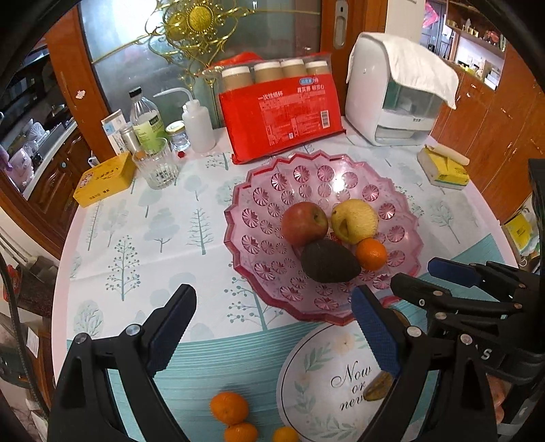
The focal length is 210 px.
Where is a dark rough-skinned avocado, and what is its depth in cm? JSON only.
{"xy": [326, 261], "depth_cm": 24.4}
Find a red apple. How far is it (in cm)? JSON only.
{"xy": [305, 224], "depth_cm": 27.4}
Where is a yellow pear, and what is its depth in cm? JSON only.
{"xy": [354, 221], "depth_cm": 26.7}
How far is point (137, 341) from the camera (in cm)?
6.2
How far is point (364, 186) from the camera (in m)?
0.33
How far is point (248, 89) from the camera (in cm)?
32.0
